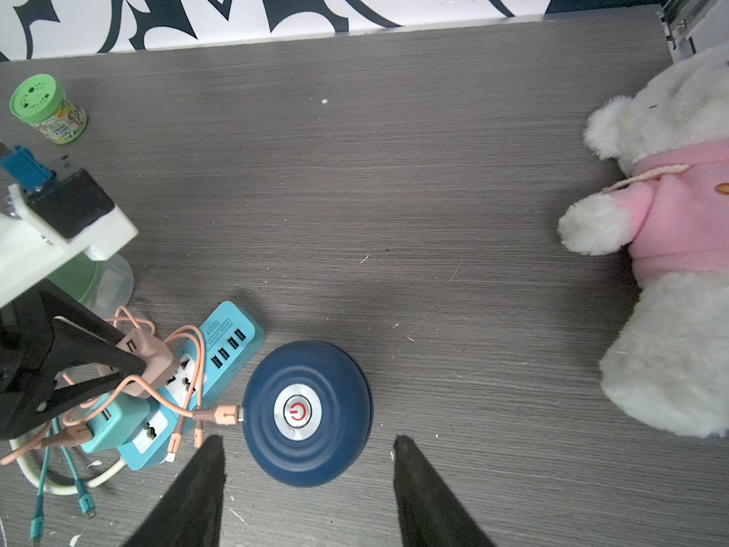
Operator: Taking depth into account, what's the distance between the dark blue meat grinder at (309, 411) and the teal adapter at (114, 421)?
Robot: 0.164 meters
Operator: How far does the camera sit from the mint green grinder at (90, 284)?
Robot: 0.257 meters
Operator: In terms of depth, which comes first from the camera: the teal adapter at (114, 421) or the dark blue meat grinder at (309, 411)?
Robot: The dark blue meat grinder
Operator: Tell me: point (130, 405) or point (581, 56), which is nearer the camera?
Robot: Point (130, 405)
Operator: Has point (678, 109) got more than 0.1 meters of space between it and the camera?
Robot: Yep
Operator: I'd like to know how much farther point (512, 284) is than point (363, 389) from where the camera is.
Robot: 0.126 meters
